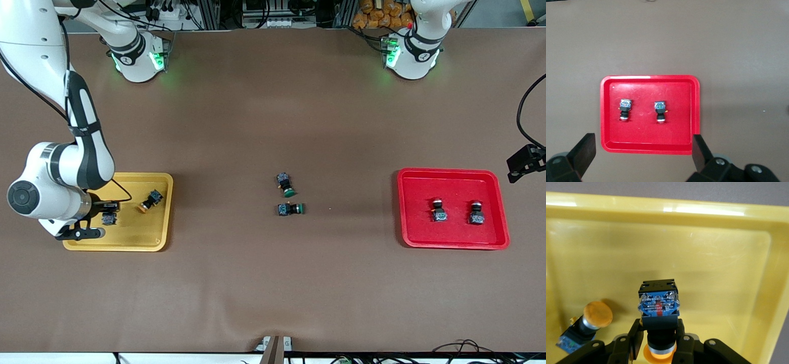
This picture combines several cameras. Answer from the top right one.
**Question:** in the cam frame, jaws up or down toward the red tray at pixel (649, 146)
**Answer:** down

